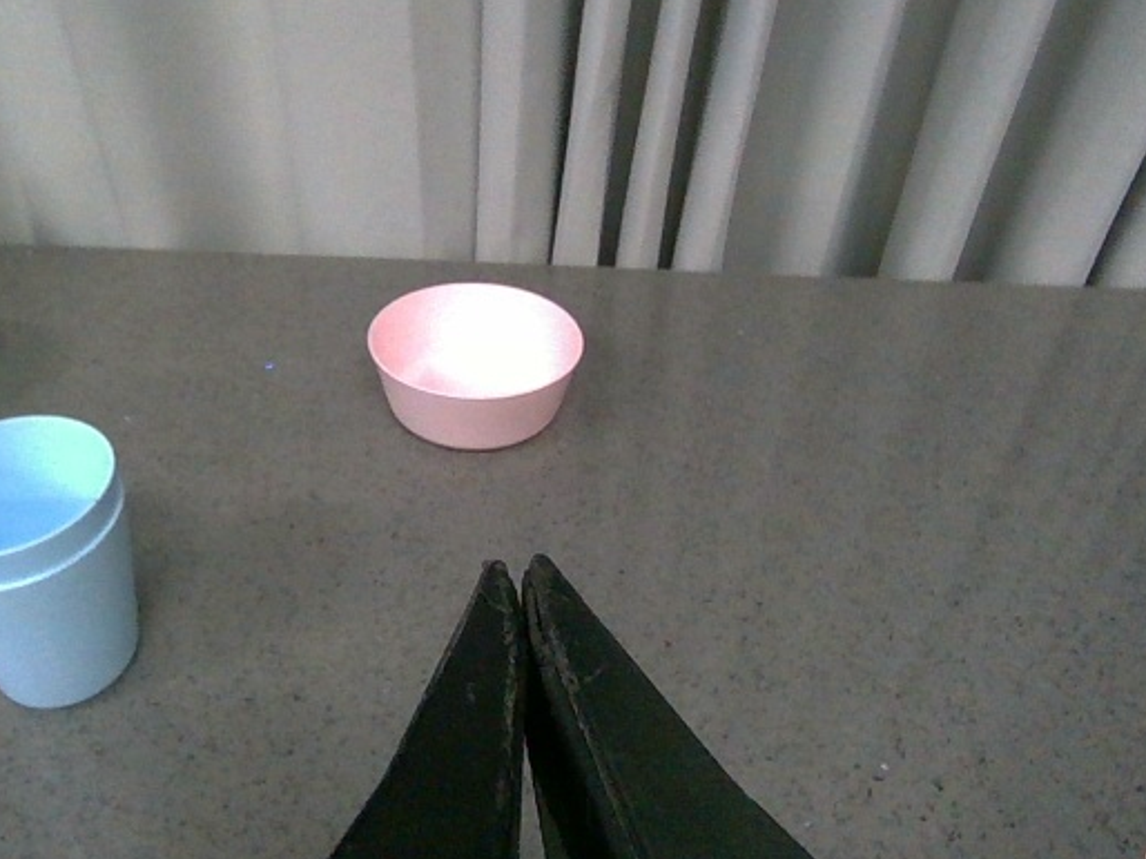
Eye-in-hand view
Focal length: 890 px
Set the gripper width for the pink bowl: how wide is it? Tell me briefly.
Somewhere near 11.0 cm.
